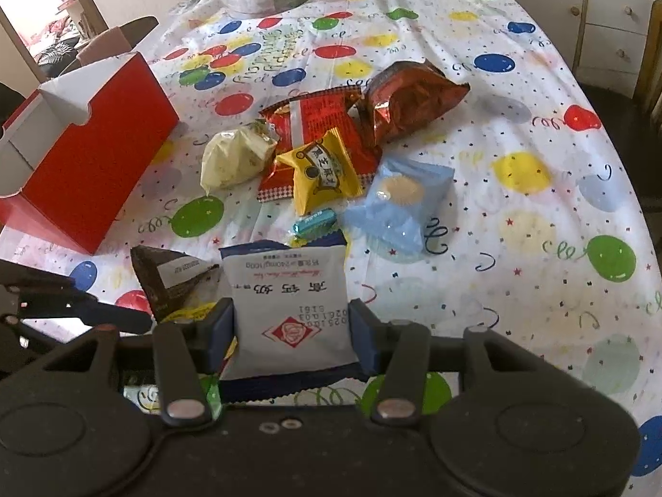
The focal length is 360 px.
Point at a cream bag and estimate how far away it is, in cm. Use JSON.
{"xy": [235, 156], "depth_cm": 29.6}
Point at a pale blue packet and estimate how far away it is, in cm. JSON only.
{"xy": [400, 194], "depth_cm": 24.6}
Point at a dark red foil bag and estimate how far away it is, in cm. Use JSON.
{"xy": [410, 98], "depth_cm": 27.4}
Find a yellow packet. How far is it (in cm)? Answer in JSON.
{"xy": [319, 170], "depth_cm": 26.9}
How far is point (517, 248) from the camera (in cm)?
21.5
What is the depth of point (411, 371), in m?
0.07
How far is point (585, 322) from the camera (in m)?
0.17
